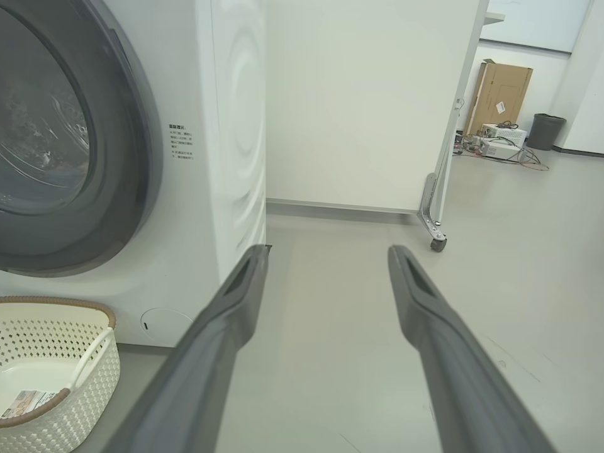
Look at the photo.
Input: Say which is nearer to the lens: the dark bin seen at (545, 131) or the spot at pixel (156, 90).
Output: The spot at pixel (156, 90) is closer.
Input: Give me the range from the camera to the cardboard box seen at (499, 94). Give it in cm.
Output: I'd estimate 255.9 centimeters.
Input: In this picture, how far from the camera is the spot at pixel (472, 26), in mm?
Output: Around 820 millimeters.
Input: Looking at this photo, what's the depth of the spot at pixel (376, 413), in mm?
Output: Around 542 millimeters.
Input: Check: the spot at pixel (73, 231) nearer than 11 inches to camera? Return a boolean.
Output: false
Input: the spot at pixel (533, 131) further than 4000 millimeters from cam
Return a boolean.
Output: false
